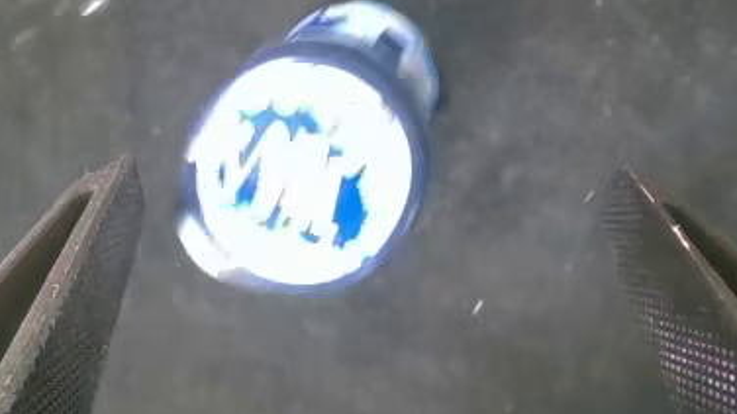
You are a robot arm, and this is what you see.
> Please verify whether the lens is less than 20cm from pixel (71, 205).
yes
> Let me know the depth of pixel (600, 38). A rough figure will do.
18cm
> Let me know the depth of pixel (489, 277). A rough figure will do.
21cm
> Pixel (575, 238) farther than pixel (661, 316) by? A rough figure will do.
9cm
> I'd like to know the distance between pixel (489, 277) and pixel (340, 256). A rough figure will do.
10cm
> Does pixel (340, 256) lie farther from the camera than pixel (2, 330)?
yes
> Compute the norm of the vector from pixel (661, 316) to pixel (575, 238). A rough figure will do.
10cm
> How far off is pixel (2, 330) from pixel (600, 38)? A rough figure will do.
16cm
